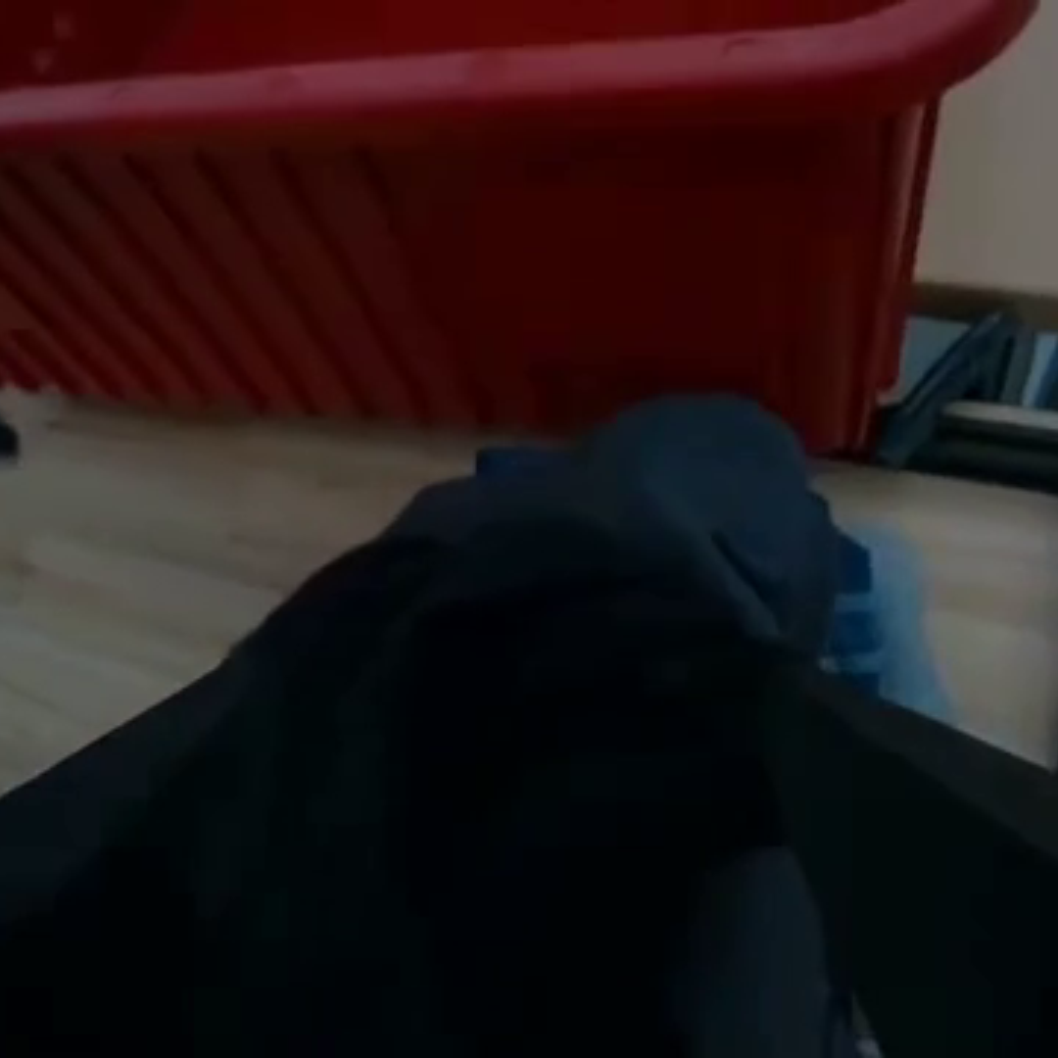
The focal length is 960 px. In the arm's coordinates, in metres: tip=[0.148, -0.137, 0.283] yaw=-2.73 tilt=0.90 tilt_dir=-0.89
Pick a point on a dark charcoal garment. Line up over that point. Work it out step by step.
Dark charcoal garment: pixel (518, 821)
Spot straight below the gripper: (636, 835)
Gap right in the image ≈ -0.022 m
Gap up in the image ≈ 0.004 m
Image right, in the arm's axes = (cos(yaw), sin(yaw)) = (cos(-2.73), sin(-2.73)) = (-0.916, -0.400)
Image up, in the arm's axes = (-sin(yaw), cos(yaw)) = (0.400, -0.916)
Move = gap right × image right + gap up × image up = -0.022 × (-0.916, -0.400) + 0.004 × (0.400, -0.916) = (0.022, 0.005) m
New position = tip + move = (0.148, -0.137) + (0.022, 0.005) = (0.170, -0.132) m
Distance to move = √(0.022² + 0.005²) = 0.023 m
Lined up to begin with (within 0.02 m)? 0.023 ≥ 0.02, so no
